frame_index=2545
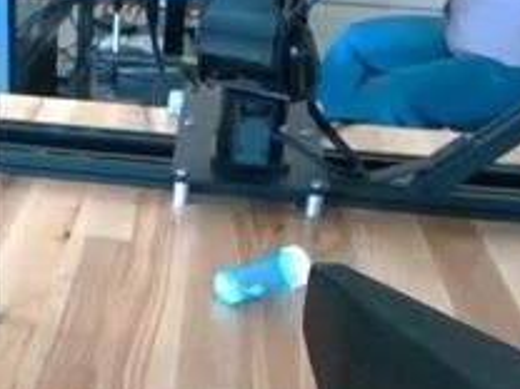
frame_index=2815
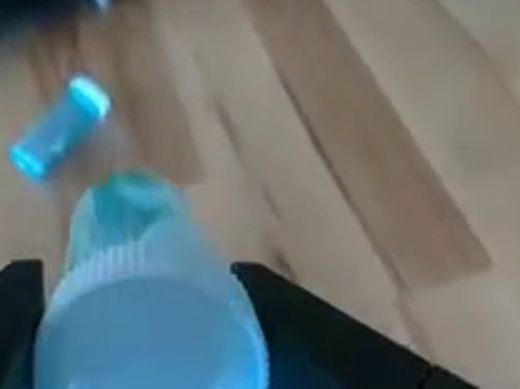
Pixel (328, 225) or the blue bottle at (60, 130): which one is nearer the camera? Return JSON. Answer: {"estimate": "pixel (328, 225)"}
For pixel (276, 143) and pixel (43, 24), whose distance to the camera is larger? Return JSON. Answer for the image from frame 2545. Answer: {"estimate": "pixel (43, 24)"}
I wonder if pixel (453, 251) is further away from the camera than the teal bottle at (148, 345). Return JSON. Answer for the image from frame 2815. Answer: {"estimate": true}
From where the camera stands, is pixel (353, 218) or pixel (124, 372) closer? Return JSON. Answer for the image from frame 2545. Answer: {"estimate": "pixel (124, 372)"}
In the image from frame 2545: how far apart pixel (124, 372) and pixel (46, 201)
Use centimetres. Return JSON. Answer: {"estimate_cm": 21.5}
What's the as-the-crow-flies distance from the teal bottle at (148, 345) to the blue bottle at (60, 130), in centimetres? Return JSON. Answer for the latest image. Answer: {"estimate_cm": 38.3}
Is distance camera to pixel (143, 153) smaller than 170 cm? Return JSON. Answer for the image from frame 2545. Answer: {"estimate": true}
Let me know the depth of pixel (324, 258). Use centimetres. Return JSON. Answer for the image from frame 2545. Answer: {"estimate_cm": 61.1}
